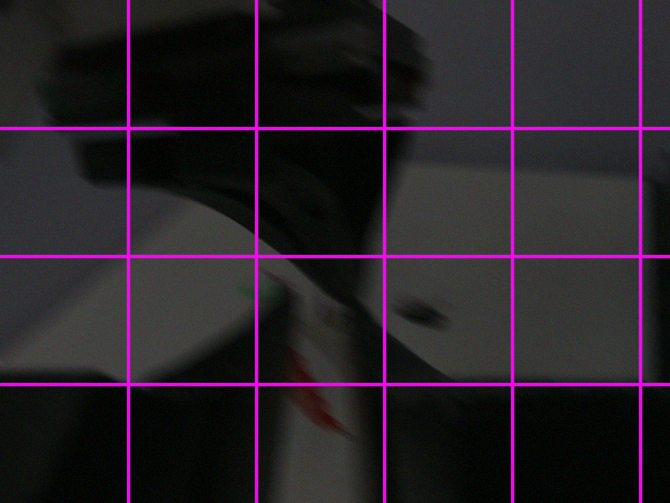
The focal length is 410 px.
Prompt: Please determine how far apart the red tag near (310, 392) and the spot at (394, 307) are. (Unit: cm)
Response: 24.3 centimeters

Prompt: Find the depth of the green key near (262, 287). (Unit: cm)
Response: 53.8 centimeters

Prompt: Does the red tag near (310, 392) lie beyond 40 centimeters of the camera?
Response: No

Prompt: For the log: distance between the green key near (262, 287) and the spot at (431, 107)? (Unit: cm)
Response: 40.8 centimeters

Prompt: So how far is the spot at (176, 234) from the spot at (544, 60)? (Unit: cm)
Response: 61.5 centimeters

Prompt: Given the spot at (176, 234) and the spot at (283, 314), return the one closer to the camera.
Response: The spot at (283, 314)

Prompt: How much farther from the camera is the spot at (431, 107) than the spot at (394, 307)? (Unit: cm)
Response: 20.8 centimeters

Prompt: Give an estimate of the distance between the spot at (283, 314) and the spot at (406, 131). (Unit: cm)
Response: 8.3 centimeters

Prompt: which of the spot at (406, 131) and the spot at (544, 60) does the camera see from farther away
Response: The spot at (544, 60)

